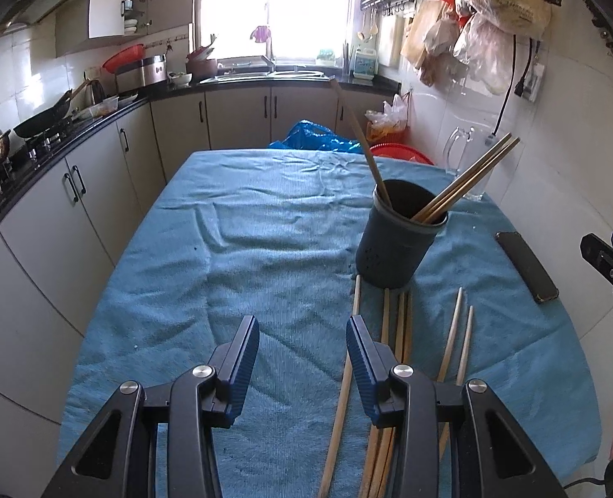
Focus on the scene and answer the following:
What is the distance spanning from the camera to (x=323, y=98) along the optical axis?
123.3cm

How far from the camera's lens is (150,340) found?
0.210 metres

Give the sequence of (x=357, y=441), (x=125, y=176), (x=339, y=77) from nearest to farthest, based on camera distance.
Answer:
(x=357, y=441), (x=125, y=176), (x=339, y=77)

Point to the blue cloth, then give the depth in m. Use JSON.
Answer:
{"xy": [263, 245], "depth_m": 0.323}

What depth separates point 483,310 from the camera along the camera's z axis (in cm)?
26.8

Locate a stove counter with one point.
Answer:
(47, 132)

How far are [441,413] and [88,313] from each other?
118.7cm

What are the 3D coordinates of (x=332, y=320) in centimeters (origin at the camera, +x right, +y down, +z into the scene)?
(2.7, 7.3, 25.2)

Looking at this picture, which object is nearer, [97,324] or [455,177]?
[97,324]

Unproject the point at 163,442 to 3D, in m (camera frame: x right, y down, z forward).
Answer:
(-0.118, 0.159, 0.141)

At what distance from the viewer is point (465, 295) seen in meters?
0.285

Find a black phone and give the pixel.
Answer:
[526, 265]

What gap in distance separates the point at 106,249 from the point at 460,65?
1.650m

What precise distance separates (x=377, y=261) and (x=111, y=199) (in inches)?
48.02

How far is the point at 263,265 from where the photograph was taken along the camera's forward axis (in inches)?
11.73

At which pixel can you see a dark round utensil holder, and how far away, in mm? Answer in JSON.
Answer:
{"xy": [398, 238], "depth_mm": 234}

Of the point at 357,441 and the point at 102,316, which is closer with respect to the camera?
the point at 357,441

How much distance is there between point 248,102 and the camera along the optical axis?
1223 millimetres

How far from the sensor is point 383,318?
0.253 metres

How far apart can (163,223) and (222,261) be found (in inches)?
5.29

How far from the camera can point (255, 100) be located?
1.217 meters
